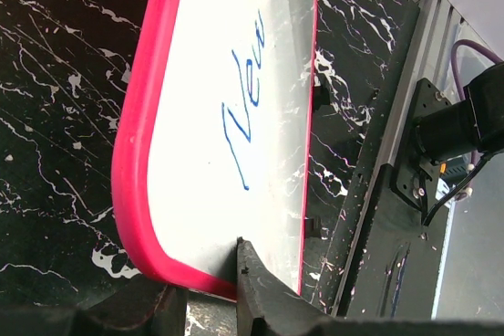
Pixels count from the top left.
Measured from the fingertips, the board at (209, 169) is 1.9 inches away.
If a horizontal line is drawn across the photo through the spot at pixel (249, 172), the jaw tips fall below it.
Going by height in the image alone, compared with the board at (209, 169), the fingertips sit lower.
